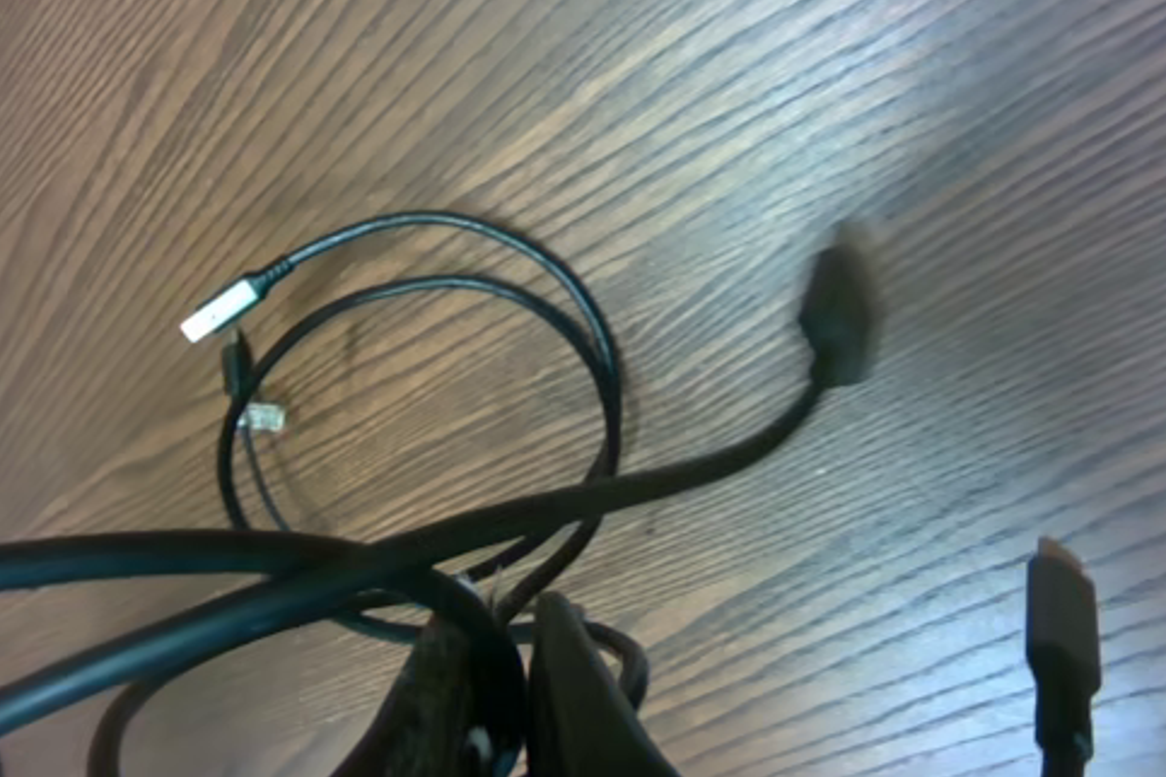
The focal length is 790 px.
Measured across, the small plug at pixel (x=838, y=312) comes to 2.1 cm.
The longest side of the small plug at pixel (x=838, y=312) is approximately 4.1 cm.
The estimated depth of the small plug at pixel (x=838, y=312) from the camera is 23.1 cm.
